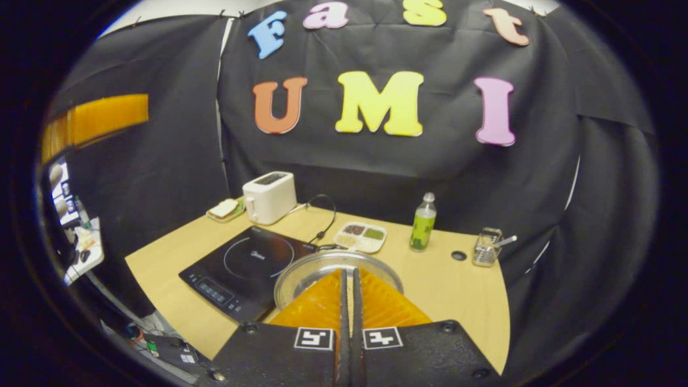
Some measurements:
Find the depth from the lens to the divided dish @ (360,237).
69 centimetres
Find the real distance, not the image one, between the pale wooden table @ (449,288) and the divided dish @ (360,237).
35 centimetres
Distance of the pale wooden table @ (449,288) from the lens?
46 centimetres
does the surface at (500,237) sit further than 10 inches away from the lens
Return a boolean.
true
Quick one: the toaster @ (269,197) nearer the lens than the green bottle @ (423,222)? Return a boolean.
false
